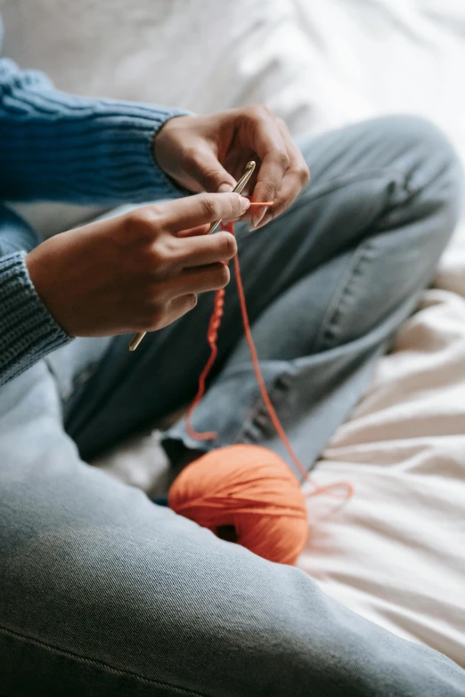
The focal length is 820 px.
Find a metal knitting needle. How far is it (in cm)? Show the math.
Location: (211, 230)
Edge pixels: (131, 349), (254, 162)
Size in the image = √((254 - 131)² + (349 - 162)²) = 224 px
Physical size ≈ 14.0 cm
Distance = focal length × physical size / size in the image = 820 × 14.0 / 224 = 51.2 cm
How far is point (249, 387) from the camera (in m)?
0.644
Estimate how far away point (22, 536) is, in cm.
51.1
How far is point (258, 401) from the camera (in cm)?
64.1
